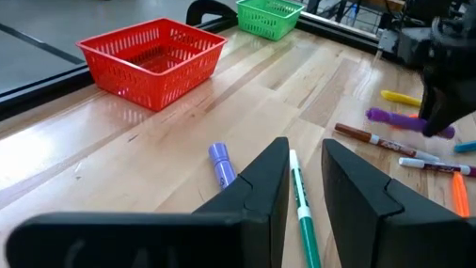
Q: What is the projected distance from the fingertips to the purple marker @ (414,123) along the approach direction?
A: 10.7 inches.
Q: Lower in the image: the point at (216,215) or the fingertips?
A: The point at (216,215).
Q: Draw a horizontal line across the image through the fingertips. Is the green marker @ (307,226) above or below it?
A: Below.
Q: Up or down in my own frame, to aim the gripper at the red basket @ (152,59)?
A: Down.
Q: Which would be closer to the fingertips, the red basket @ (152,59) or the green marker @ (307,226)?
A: The green marker.
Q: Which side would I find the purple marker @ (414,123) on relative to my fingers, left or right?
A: Right.
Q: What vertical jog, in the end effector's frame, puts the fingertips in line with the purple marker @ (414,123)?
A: 4.3 inches down.
